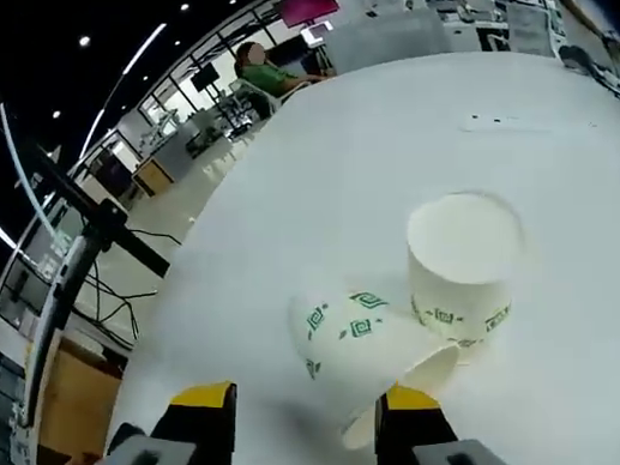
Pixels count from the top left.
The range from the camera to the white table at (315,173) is 34.8 cm.
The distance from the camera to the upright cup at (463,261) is 8.3 cm.
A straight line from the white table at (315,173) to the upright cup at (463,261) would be 28.5 cm long.
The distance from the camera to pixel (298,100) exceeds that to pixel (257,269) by 48.8 cm.
